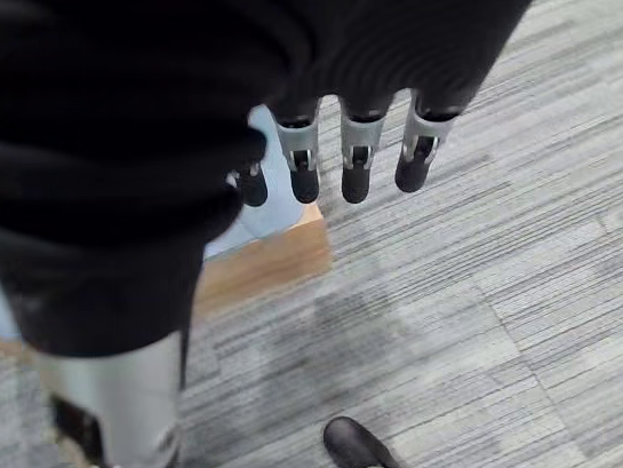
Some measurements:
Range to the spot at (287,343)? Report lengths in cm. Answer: 56.3
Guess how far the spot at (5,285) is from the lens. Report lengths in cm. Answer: 7.4
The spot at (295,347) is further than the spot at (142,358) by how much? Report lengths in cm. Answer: 47.1
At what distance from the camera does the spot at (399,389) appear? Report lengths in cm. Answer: 52.4
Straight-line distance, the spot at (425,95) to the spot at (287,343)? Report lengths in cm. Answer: 52.8
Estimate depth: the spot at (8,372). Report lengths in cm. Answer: 58.9
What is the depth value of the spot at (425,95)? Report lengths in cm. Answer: 8.1
